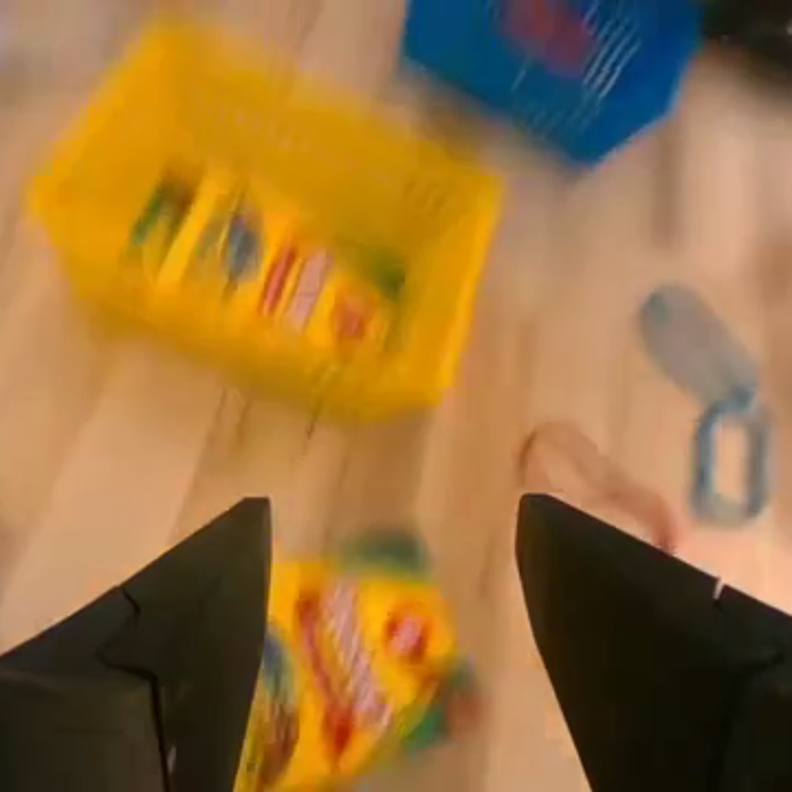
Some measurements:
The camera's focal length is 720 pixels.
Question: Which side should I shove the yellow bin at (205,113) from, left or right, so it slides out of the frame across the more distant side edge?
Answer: left

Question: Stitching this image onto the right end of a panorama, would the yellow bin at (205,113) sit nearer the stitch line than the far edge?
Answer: yes

